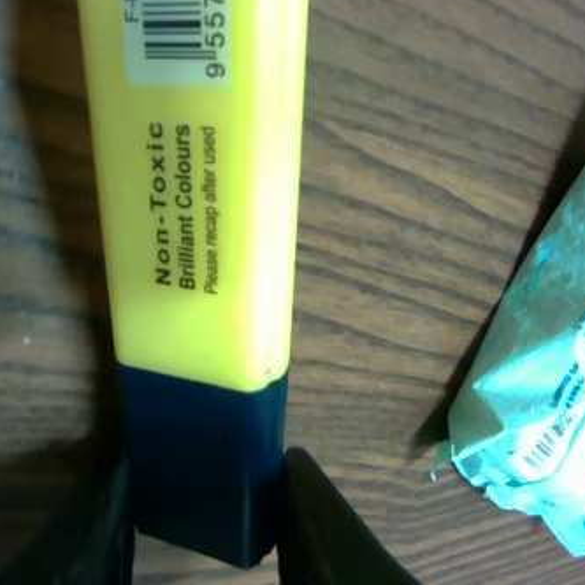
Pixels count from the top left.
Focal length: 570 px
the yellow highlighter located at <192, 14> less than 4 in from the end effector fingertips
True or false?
true
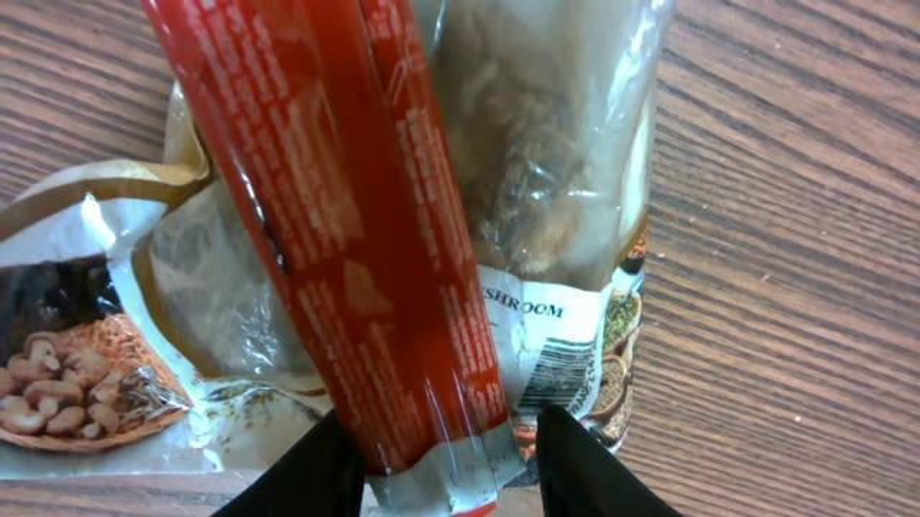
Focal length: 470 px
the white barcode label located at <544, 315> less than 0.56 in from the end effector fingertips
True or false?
false
